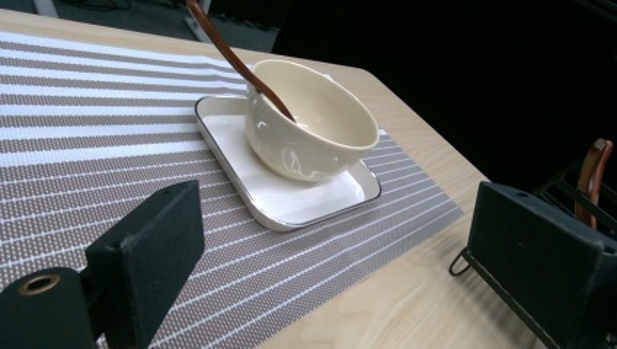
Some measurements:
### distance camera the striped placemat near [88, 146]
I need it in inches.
8.4 in.

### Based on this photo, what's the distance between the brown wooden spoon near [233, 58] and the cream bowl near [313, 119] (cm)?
13.0 cm.

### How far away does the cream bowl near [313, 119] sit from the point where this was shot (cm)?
31.6 cm.

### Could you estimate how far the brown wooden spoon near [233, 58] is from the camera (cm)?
19.8 cm.

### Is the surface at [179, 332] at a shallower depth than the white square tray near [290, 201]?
Yes.

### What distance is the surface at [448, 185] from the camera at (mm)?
443 mm.

